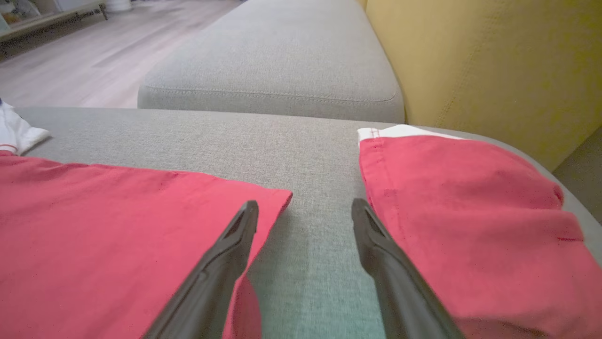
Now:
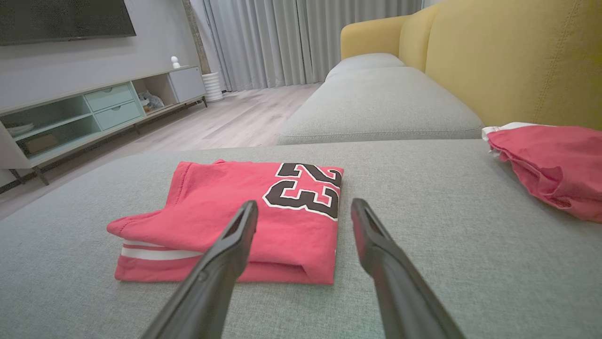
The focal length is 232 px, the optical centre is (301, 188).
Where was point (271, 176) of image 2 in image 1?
out of view
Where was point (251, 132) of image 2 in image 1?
[158, 61]
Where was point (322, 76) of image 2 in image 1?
out of view
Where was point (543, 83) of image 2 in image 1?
[471, 51]
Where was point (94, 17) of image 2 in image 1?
out of view
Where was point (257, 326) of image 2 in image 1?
out of view
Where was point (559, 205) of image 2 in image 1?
hidden
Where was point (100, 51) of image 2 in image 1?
out of view
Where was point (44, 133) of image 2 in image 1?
out of view
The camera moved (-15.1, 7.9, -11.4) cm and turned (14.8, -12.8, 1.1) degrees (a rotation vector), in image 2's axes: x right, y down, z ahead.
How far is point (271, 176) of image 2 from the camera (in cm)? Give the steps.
Match in image 1: out of view, so can't triangulate
Estimated depth ≈ 25.6 cm
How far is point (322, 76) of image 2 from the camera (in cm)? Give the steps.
Match in image 1: out of view, so can't triangulate
Estimated depth ≈ 345.7 cm
